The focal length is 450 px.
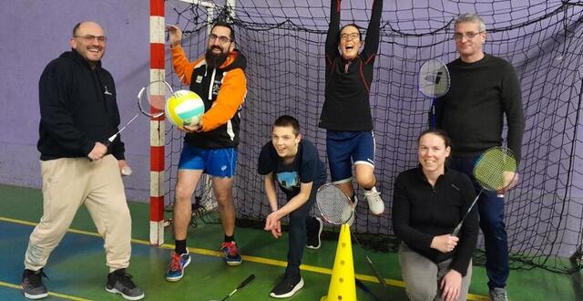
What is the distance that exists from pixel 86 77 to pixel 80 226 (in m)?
2.32

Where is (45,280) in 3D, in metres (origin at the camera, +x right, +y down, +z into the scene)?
(-1.91, 1.00, 3.52)

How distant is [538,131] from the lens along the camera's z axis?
4332 millimetres

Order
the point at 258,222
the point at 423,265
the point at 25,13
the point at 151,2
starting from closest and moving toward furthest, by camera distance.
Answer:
the point at 423,265 → the point at 151,2 → the point at 258,222 → the point at 25,13

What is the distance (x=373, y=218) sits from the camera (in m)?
4.89

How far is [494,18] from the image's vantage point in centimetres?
438

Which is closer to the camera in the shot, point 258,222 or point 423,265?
point 423,265

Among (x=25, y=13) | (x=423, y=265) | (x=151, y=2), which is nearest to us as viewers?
(x=423, y=265)

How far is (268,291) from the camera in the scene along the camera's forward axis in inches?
135

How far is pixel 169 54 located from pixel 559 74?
13.6ft

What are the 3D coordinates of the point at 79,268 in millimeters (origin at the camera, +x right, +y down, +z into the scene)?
(-1754, 977, 3766)

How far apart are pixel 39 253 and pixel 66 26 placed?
3.82 meters

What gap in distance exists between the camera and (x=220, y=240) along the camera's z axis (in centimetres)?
452

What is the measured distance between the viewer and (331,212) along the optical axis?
9.59ft

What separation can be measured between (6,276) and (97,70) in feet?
5.88

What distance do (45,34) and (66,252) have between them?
343 centimetres

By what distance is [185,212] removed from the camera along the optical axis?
367cm

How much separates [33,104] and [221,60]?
4.10m

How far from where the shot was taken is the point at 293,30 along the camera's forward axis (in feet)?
15.9

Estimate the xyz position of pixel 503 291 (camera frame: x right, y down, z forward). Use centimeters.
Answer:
(149, 99, 321)

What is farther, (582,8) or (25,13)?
(25,13)

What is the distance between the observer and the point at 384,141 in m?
4.80

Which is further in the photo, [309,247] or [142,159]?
[142,159]
